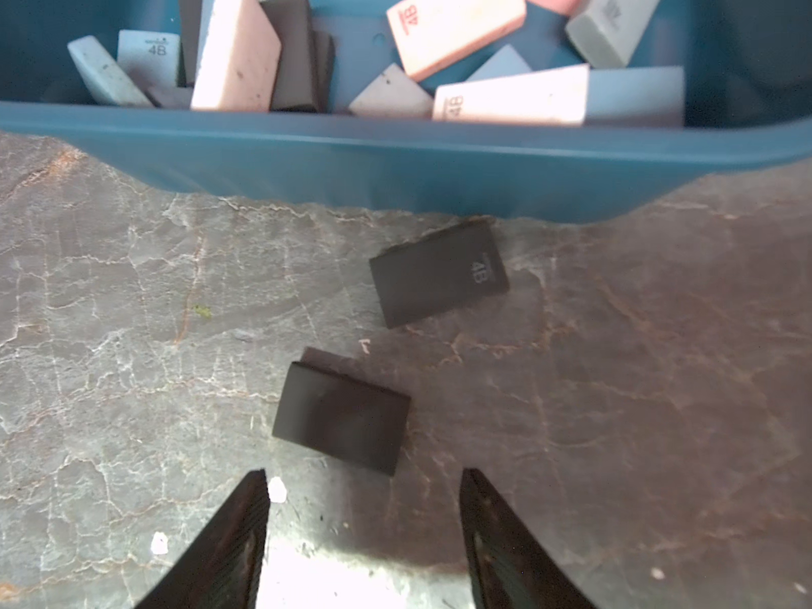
Query: If you trim the photo inward from its right edge, which gets cut off first, the dark eraser seen at (x=431, y=275) or the blue eraser seen at (x=638, y=95)?
Result: The blue eraser.
Query: If a pointer landed on the dark eraser seen at (x=431, y=275) when it was meant for the blue eraser seen at (x=638, y=95), which direction would correct it, left or right?
Result: Right.
Query: Which side edge of the image is the pale pink eraser seen at (x=539, y=97) not close to, right or left?
Result: Left.
